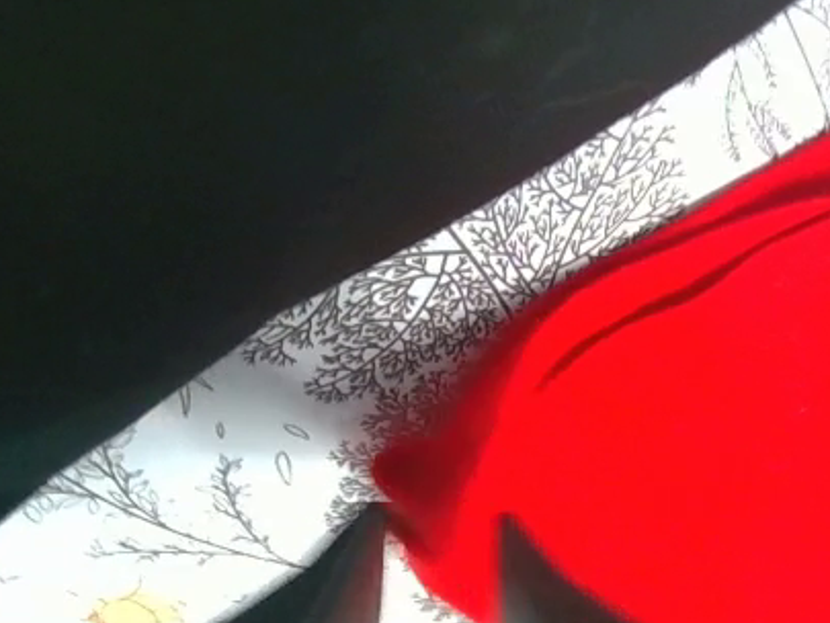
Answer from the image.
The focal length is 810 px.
Determine if the end effector, advanced 0.05m along its pointing direction, would still be short of the red cloth at [806, 429]. (yes/no)
No
Need to know: does aligning with the red cloth at [806, 429] require a leftward move of the jaws? (yes/no)
No
